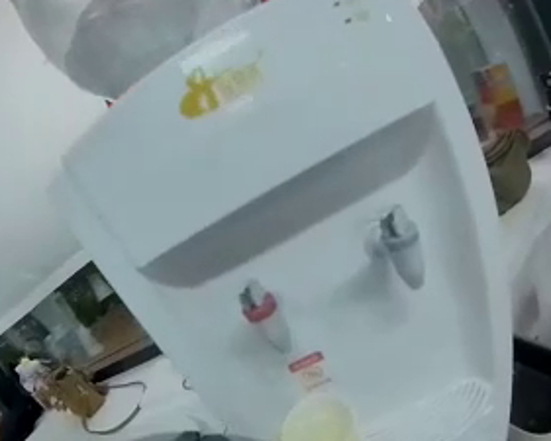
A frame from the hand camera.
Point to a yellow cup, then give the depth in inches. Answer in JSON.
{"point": [322, 428], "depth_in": 9.8}
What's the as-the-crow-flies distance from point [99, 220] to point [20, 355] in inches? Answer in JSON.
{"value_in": 52.1}
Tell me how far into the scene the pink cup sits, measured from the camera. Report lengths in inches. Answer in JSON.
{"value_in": null}
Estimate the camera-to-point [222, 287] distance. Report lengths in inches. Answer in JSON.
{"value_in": 9.4}
